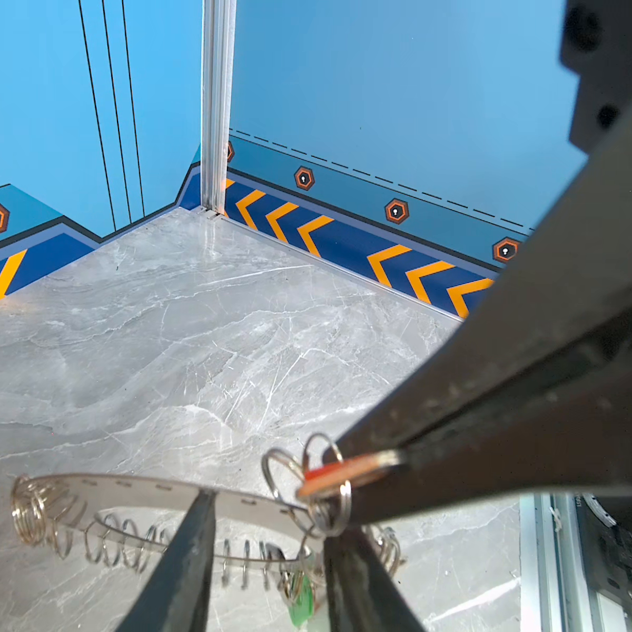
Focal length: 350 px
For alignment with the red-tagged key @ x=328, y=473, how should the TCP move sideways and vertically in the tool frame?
right 1.2 centimeters / up 3.1 centimeters
